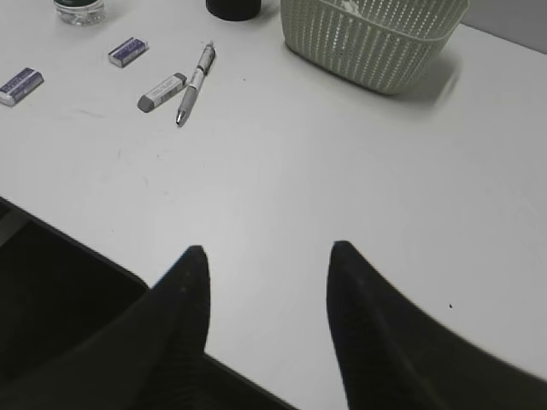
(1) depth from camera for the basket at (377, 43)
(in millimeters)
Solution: approx. 451 millimeters
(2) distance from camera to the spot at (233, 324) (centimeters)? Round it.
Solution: approx. 33 centimeters
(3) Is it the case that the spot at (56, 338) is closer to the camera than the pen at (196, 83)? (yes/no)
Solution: no
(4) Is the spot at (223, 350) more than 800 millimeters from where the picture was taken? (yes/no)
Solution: no
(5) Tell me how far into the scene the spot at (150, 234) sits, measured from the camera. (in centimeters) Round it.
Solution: approx. 37 centimeters
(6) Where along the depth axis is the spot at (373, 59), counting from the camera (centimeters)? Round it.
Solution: approx. 47 centimeters
